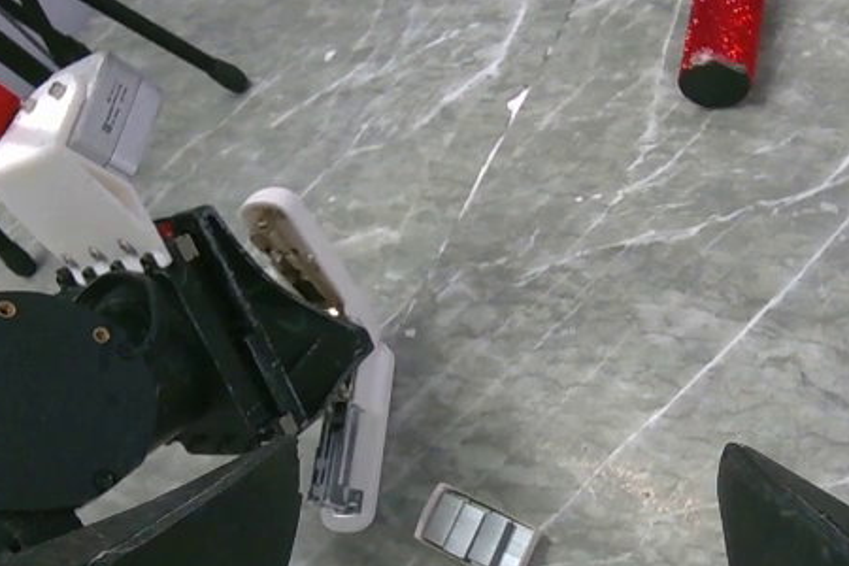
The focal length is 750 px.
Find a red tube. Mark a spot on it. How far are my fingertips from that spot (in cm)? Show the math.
Where the fingertips would meet: pixel (505, 460), depth ≈ 14.9 cm
Red tube: pixel (717, 70), depth ≈ 38.1 cm
Ahead = object depth - fingertip depth = 38.1 - 14.9 = 23.2 cm
Right of the fingertips ≈ 10.1 cm
Down from the fingertips ≈ -17.1 cm
Straight-line distance = √(ahead² + right² + down²) = √(23.2² + 10.1² + (-17.1)²) = 30.5 cm
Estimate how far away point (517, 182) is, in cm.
43.9
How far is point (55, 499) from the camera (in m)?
0.185
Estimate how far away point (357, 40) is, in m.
0.544
